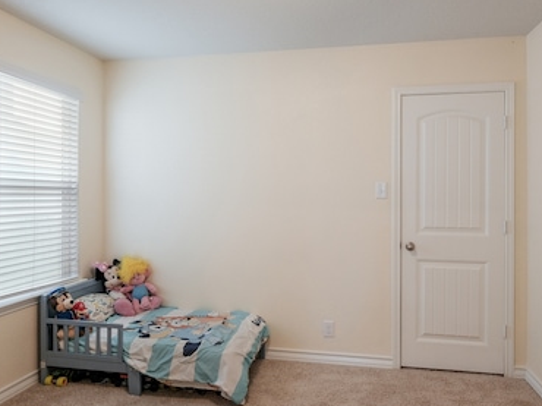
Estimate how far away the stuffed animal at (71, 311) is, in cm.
261.9
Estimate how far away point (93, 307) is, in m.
2.834
